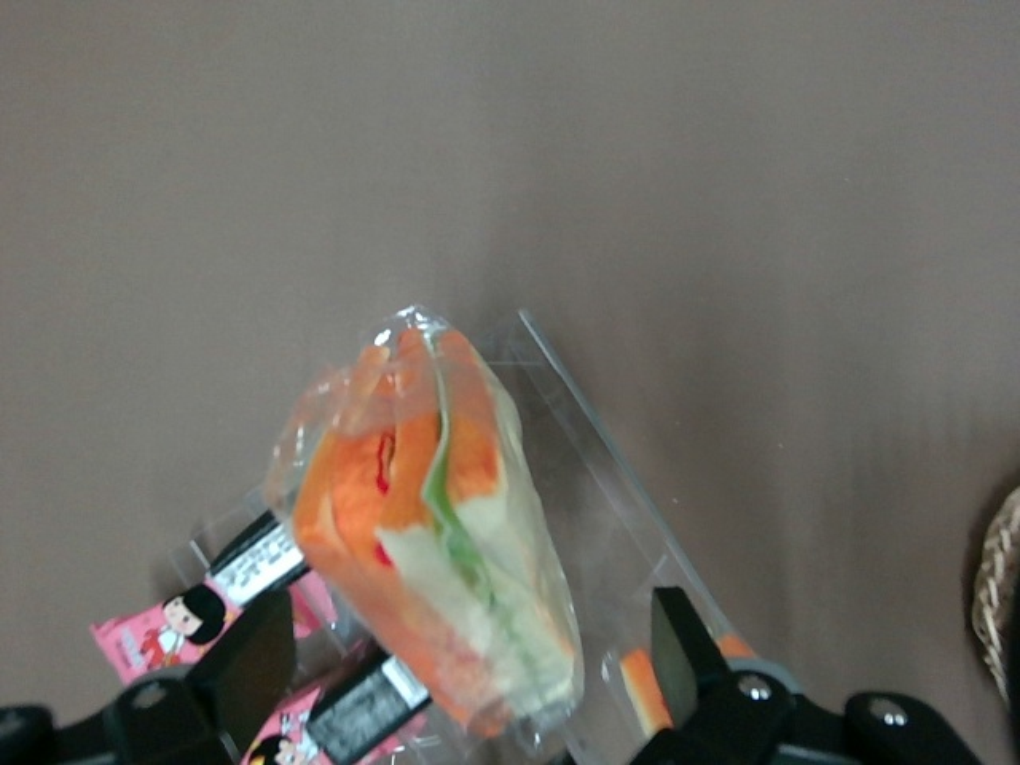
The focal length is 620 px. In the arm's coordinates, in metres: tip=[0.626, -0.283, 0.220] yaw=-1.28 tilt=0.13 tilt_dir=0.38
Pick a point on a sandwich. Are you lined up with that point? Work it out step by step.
Sandwich: pixel (432, 526)
Spot straight below the gripper: (478, 594)
Offset right in the image ≈ -0.008 m
Offset up in the image ≈ 0.022 m
Image right, in the arm's axes = (cos(yaw), sin(yaw)) = (cos(-1.28), sin(-1.28)) = (0.287, -0.958)
Image up, in the arm's axes = (-sin(yaw), cos(yaw)) = (0.958, 0.287)
Move = offset right · image right + offset up · image up = -0.008 · (0.287, -0.958) + 0.022 · (0.958, 0.287) = (0.019, 0.014) m
New position = tip + move = (0.626, -0.283) + (0.019, 0.014) = (0.645, -0.269) m
Length of the move = √(0.019² + 0.014²) = 0.024 m
Lined up (within 0.02 m)? 0.024 ≥ 0.02, so no
